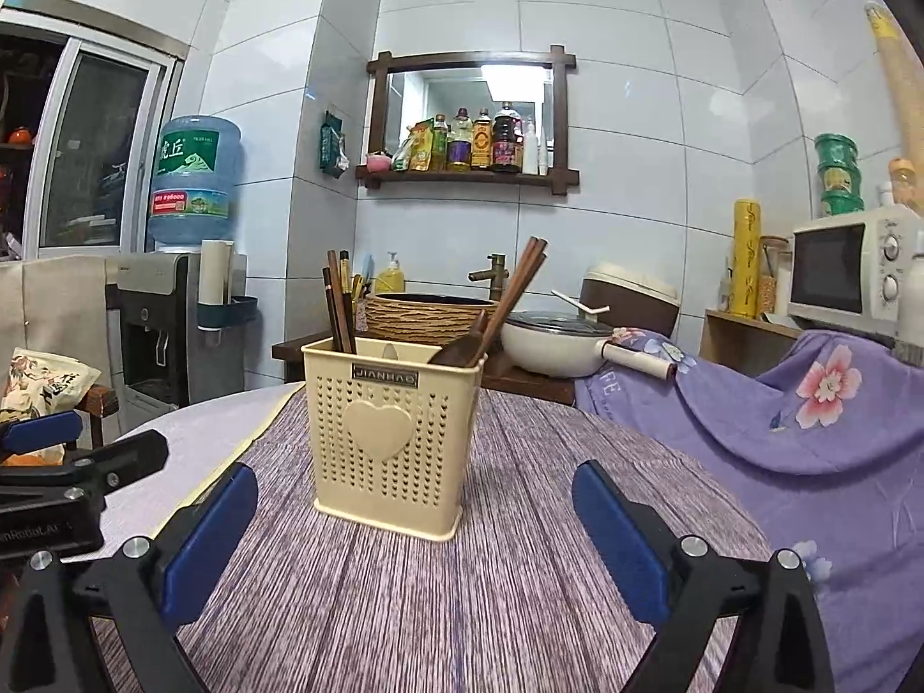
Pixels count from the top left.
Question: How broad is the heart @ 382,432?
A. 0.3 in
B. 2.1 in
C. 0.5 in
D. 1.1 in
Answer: B.

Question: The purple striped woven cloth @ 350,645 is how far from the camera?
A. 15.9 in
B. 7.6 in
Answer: B.

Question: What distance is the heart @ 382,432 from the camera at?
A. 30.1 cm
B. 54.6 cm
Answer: A.

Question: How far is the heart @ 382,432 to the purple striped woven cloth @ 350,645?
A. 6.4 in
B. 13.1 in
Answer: A.

